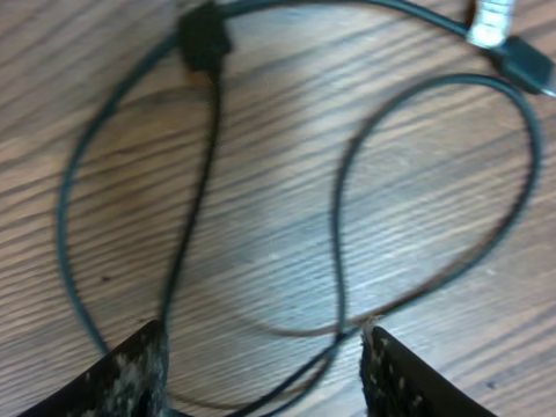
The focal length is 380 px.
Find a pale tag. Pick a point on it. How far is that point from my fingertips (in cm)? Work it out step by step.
Where the fingertips would meet: pixel (266, 342), depth ~ 9.5 cm
Pale tag: pixel (489, 17), depth ~ 12.1 cm
Ahead = object depth - fingertip depth = 12.1 - 9.5 = 2.6 cm
Right of the fingertips ~ 7.2 cm
Down from the fingertips ~ -9.6 cm
Distance = sqrt(ahead**2 + right**2 + down**2) = sqrt(2.6**2 + 7.2**2 + (-9.6)**2) = 12.3 cm
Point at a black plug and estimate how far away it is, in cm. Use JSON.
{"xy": [529, 66], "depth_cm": 13.0}
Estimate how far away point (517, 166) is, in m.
0.151
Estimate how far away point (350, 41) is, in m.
0.131
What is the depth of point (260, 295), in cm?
16.6
